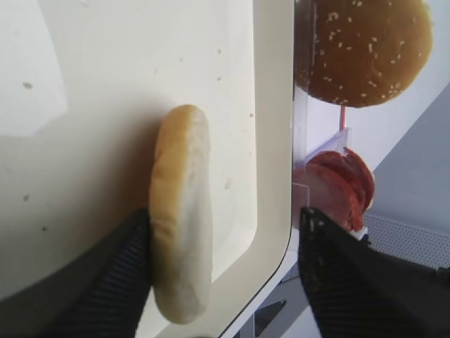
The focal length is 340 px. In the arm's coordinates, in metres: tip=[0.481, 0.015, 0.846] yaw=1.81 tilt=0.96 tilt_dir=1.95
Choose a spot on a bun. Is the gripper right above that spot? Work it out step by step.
Bun: pixel (363, 49)
Where the gripper would land: (198, 222)
Gap right in the image: about 0.135 m
Gap up in the image: about 0.065 m
Image right, in the arm's axes = (cos(yaw), sin(yaw)) = (cos(1.81), sin(1.81)) = (-0.237, 0.972)
Image up, in the arm's axes = (-sin(yaw), cos(yaw)) = (-0.972, -0.237)
Move = gap right * image right + gap up * image up = 0.135 * (-0.237, 0.972) + 0.065 * (-0.972, -0.237) = (-0.095, 0.116) m
Goal = tip + move = (0.481, 0.015) + (-0.095, 0.116) = (0.386, 0.131) m
Length of the move = sqrt((-0.095)^2 + 0.116^2) = 0.150 m
Lined up (within 0.02 m)? 0.150 >= 0.02, so no
